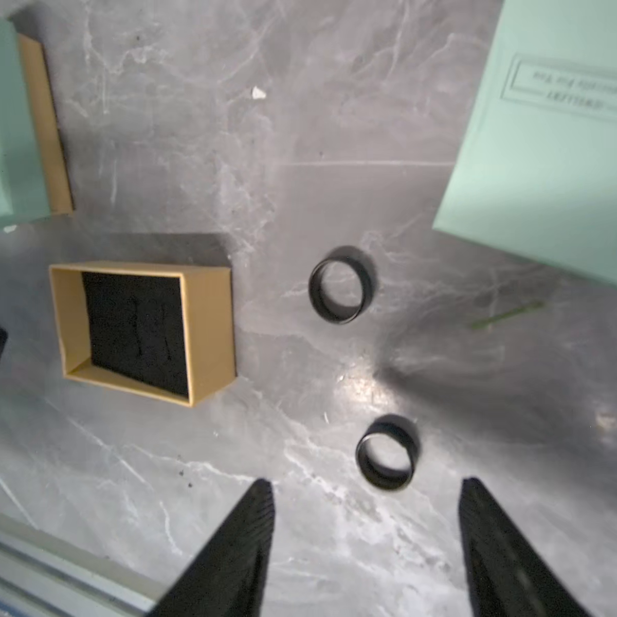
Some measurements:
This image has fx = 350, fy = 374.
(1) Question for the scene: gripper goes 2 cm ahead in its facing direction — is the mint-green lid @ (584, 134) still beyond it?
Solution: yes
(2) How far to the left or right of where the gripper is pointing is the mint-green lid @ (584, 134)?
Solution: From here, 5.6 cm right.
